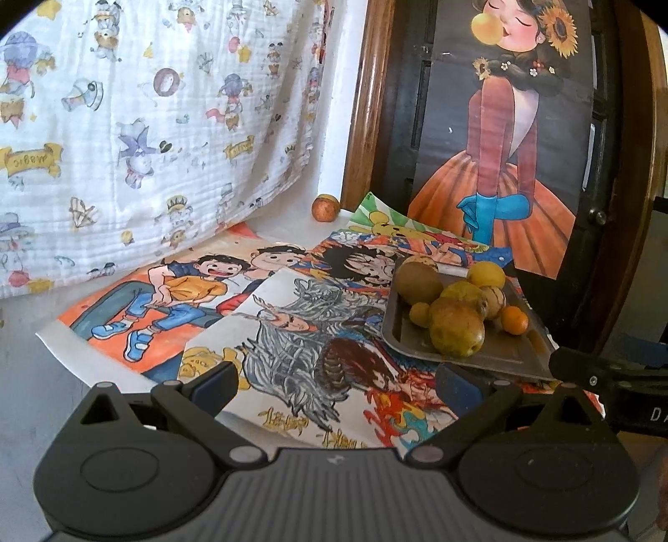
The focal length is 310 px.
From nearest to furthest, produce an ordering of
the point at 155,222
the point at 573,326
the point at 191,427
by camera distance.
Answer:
the point at 191,427 → the point at 155,222 → the point at 573,326

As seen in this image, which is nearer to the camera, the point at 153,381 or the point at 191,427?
the point at 191,427

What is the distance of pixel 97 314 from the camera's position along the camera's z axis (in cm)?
23.6

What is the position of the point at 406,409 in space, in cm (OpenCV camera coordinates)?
(5.2, 9.0, 21.5)

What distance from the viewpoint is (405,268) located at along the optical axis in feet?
1.213

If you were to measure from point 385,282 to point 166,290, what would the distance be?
29.2 cm

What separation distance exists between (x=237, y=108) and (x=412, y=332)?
376 millimetres

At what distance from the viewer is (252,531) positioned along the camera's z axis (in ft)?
0.122

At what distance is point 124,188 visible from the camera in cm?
24.9

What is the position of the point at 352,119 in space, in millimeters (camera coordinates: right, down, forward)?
(43, -449, 731)

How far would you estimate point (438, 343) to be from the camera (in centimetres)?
27.4

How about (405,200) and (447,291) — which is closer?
(447,291)

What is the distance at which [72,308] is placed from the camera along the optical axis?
232 mm

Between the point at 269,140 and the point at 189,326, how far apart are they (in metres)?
0.393

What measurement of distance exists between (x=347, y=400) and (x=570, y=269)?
1.086 meters

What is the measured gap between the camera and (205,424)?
6.8cm

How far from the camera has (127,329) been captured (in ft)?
0.758

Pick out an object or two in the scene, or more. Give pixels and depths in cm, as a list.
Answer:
- lemon [487, 275]: 41.3 cm
- small orange [514, 320]: 32.5 cm
- big pear [457, 327]: 26.1 cm
- patterned white cloth [146, 125]: 24.6 cm
- brown kiwi [418, 282]: 35.6 cm
- metal tray [501, 355]: 29.4 cm
